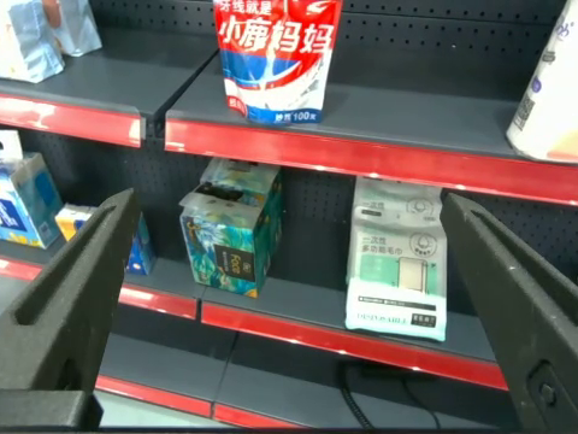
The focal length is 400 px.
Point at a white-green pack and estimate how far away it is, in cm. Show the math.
Location: (396, 267)
Edges: (350, 257), (446, 261)
Apparent size = √((446 - 350)² + (261 - 257)²) = 96 px
True size ≈ 16.8 cm
Depth = focal length · true size / apparent size = 400 · 16.8 / 96 = 70.0 cm
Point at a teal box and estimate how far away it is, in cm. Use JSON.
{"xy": [7, 185], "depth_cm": 69.5}
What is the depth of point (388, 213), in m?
0.734
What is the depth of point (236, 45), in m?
0.442
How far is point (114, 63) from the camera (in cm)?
58.4
